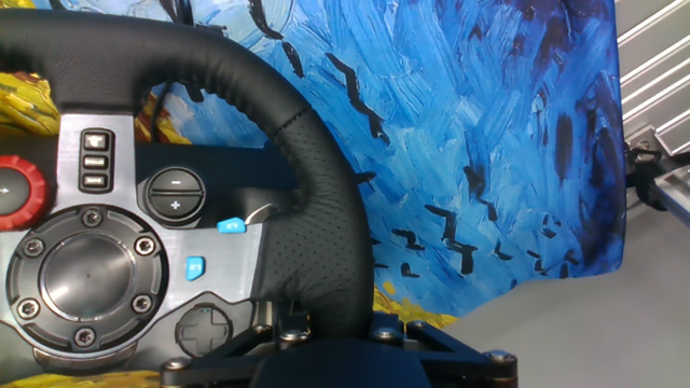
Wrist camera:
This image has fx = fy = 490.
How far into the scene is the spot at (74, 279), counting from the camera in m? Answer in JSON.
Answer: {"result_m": 0.229}
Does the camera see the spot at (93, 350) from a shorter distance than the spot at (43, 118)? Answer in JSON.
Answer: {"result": true}
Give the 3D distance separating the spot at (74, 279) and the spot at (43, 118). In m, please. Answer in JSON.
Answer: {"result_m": 0.163}
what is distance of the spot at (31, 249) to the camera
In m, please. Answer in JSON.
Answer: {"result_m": 0.225}
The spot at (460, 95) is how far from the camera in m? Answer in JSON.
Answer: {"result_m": 0.402}
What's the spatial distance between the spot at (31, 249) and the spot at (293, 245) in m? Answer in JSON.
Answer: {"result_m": 0.120}
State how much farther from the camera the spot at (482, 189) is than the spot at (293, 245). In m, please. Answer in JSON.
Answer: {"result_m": 0.220}
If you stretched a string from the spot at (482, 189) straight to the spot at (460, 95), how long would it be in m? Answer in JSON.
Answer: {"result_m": 0.108}
